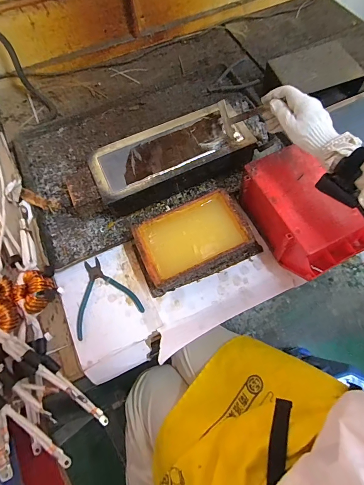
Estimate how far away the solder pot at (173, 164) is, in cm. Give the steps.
Opposite edges: (97, 189), (247, 126)
Real size: about 36.3 cm
Size in pixels = sqrt((247 - 97)^2 + (189 - 126)^2) = 163 px
Focal length: about 310 px
Depth = focal length * real size / size in pixels = 310 * 36.3 / 163 = 69.0 cm
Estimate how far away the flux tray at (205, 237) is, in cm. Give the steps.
Opposite edges: (140, 264), (246, 218)
Real size: about 22.7 cm
Size in pixels = sqrt((246 - 140)^2 + (264 - 218)^2) = 116 px
Depth = focal length * real size / size in pixels = 310 * 22.7 / 116 = 60.7 cm
